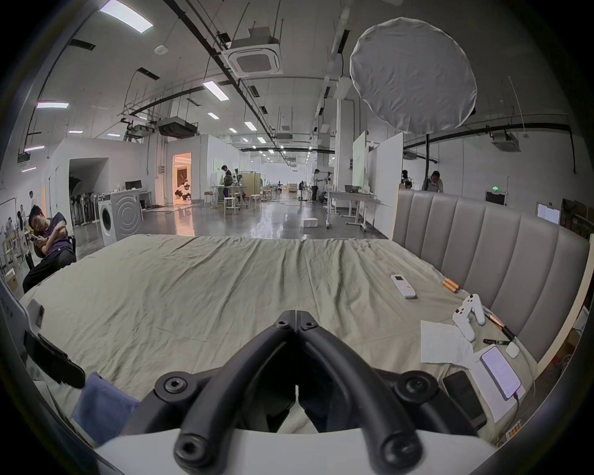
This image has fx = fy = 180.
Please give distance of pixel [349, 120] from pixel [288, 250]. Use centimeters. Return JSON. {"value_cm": 621.5}
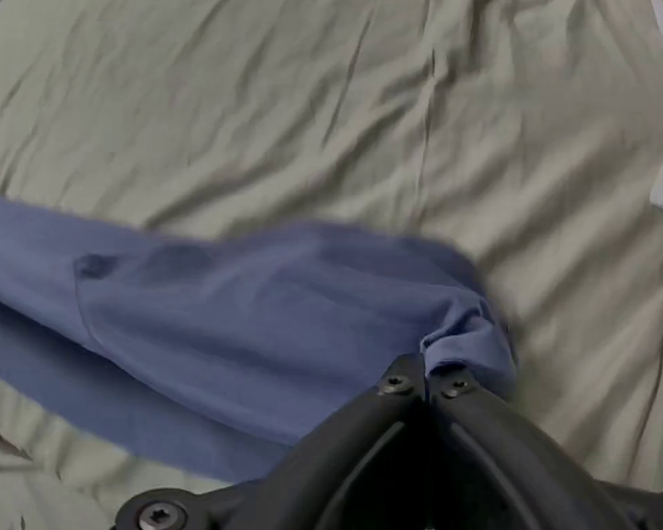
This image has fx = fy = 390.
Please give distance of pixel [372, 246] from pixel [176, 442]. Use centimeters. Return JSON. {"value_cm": 17.6}
